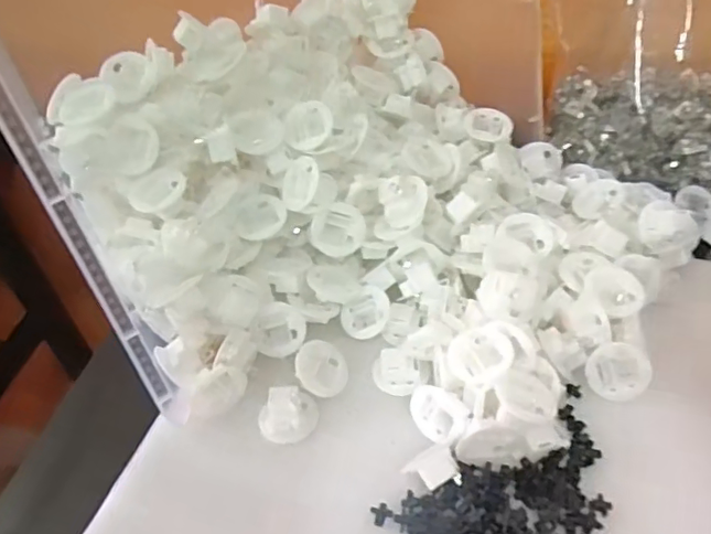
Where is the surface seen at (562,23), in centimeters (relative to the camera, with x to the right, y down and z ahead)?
(13.6, -15.9, 40.9)

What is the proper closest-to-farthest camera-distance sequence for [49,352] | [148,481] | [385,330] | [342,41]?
[148,481] → [385,330] → [342,41] → [49,352]

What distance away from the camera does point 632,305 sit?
0.350 m

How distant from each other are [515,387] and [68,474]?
0.266m

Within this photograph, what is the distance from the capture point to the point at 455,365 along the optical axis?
0.333 meters

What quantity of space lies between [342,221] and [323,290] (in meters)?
0.044

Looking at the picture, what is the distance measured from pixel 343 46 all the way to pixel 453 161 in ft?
0.412

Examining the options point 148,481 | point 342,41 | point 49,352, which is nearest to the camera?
point 148,481

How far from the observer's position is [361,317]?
15.17 inches

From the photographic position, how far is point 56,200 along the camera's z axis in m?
0.268

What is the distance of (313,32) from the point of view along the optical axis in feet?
1.414

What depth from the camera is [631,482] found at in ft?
1.011

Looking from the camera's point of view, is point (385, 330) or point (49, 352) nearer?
point (385, 330)

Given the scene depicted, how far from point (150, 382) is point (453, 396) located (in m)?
0.158

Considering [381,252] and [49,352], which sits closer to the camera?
[381,252]

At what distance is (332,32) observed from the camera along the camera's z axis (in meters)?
0.440

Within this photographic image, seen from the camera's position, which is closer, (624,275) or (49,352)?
(624,275)

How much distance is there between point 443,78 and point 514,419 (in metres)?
0.245

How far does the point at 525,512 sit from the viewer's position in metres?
0.295

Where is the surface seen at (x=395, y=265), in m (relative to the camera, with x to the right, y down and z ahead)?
(0.024, -0.001, 0.385)

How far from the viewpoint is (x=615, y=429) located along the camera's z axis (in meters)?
0.329

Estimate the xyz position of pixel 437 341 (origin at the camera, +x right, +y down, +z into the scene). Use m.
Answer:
(0.046, 0.042, 0.353)

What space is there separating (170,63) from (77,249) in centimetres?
15.3
